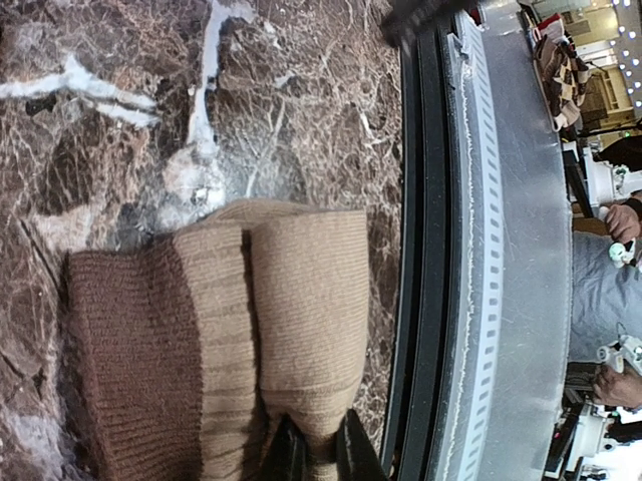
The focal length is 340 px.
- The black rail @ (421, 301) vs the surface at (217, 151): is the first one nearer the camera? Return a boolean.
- False
